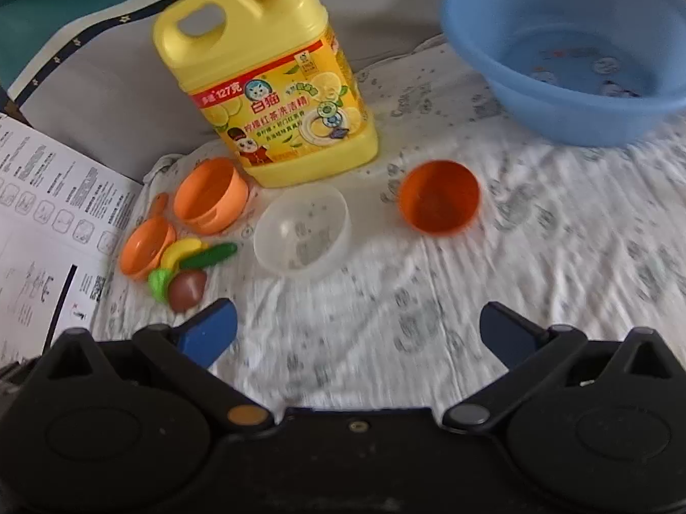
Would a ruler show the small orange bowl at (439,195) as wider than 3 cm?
Yes

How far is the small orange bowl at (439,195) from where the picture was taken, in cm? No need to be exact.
The small orange bowl at (439,195) sits 31 cm from the camera.

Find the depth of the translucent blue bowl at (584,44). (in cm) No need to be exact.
The scene depth at the translucent blue bowl at (584,44) is 36 cm.

